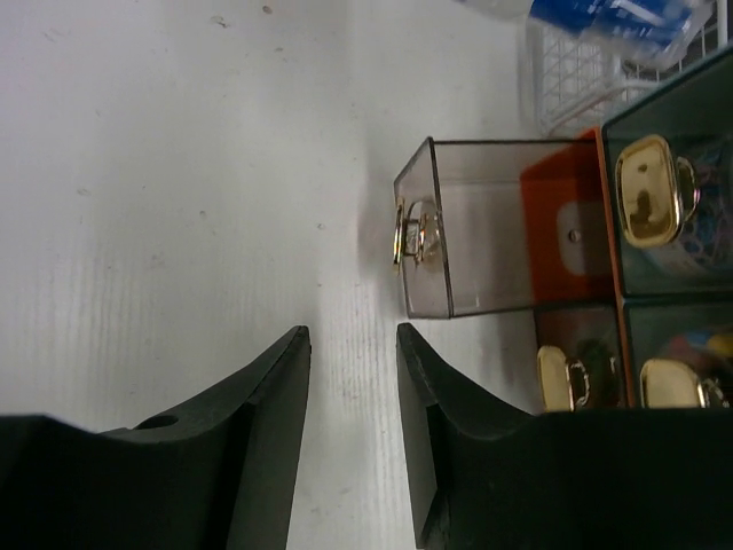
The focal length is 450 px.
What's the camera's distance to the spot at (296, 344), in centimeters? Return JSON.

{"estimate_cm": 12.7}

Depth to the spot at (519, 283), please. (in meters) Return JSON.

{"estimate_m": 0.274}

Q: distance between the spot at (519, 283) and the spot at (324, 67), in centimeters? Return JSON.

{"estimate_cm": 17.2}

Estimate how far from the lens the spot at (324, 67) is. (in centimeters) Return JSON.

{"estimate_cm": 26.2}

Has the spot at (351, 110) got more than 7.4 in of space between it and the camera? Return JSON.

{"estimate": true}

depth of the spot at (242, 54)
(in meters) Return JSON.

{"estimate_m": 0.254}

